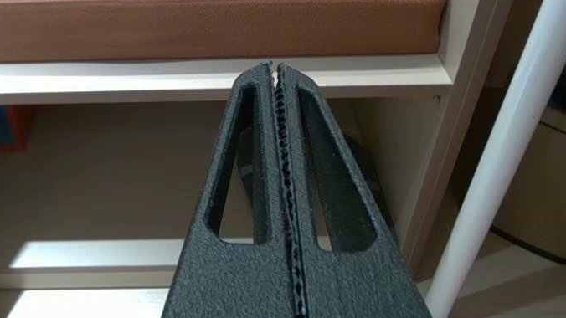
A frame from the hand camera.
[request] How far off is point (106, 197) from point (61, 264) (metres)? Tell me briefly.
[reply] The straight-line distance between point (61, 264) and point (106, 197) is 0.144 m.
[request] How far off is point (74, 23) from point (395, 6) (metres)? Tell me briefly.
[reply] The straight-line distance between point (395, 6) and point (74, 23) is 0.374 m.
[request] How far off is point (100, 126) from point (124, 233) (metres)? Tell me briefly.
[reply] The straight-line distance between point (124, 233) and point (100, 126) is 0.274 m.
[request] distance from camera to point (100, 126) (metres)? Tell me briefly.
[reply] From where the picture was taken, point (100, 126) is about 1.062 m away.
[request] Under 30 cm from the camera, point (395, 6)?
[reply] no
